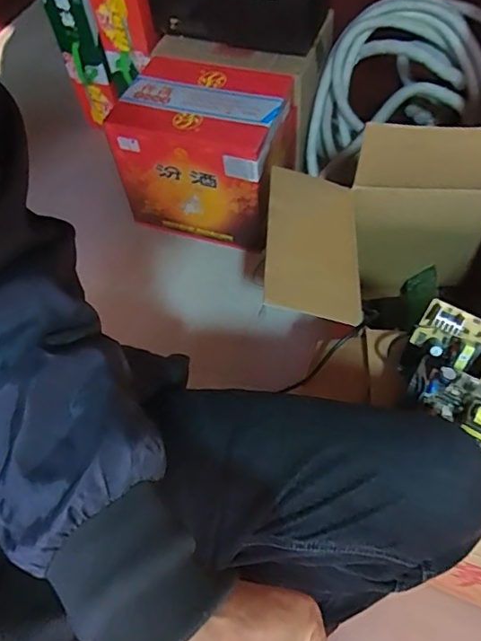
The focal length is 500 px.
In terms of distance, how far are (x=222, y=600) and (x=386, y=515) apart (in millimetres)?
211

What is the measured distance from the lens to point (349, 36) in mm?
1058

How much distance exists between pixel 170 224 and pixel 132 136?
0.24 meters

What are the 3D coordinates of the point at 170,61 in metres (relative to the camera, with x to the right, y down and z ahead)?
(-0.152, -0.564, 1.091)

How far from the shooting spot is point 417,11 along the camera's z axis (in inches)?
39.95

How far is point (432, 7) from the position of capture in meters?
1.01

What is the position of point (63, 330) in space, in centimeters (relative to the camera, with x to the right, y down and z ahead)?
(-10.5, 0.6, 30.0)

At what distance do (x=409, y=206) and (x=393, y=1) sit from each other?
0.46 metres

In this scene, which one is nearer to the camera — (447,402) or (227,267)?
(447,402)

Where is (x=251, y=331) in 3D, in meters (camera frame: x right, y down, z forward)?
(0.023, 0.023, 1.040)

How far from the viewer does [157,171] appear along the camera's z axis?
103.0 centimetres

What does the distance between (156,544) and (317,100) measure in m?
1.12

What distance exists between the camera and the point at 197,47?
1.08 m

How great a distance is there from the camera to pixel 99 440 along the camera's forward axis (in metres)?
0.26

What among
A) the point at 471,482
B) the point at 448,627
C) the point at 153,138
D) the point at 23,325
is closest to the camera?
the point at 23,325

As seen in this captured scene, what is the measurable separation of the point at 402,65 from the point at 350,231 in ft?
1.68

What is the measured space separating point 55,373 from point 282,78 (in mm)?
928

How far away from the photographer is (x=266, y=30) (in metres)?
1.02

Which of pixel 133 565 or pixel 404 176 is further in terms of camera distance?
pixel 404 176

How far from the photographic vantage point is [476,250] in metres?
0.94

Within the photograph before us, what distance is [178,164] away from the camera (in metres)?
1.00

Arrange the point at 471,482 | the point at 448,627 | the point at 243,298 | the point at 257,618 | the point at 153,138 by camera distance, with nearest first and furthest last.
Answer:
the point at 257,618, the point at 471,482, the point at 448,627, the point at 153,138, the point at 243,298
